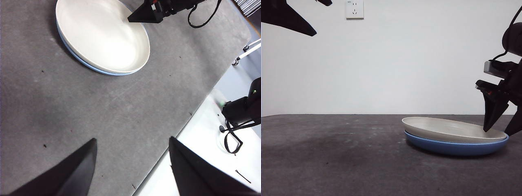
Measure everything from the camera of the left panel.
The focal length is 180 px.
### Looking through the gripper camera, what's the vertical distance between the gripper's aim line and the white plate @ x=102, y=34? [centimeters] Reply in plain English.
Offset is 6.0 cm up.

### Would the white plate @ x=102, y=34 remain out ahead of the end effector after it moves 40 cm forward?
no

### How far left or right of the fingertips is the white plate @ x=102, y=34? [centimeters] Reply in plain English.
I'd say 6.7 cm to the left.

